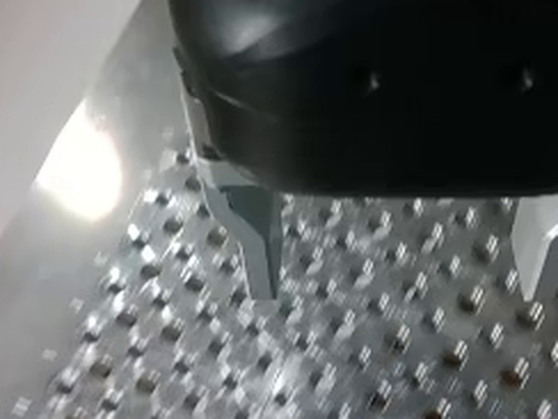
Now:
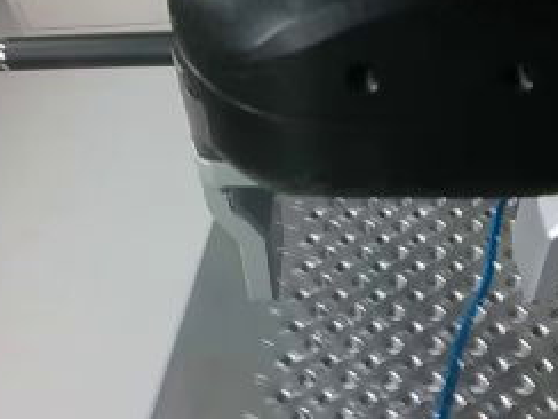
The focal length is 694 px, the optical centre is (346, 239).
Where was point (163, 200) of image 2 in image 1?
out of view
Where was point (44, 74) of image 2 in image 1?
out of view
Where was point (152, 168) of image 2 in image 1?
out of view
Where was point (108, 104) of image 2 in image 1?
out of view
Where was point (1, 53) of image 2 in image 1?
out of view
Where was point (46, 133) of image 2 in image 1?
out of view
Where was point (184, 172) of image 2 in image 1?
out of view
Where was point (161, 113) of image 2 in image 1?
out of view
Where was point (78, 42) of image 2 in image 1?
out of view
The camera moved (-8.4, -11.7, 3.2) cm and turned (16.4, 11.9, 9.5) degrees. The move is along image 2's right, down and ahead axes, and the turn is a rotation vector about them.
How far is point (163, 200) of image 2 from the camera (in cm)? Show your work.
Same point in image 1: out of view, so can't triangulate
Depth by eye ≈ 141.8 cm
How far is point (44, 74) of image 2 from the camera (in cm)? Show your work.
Same point in image 1: out of view, so can't triangulate
Depth by eye ≈ 175.7 cm
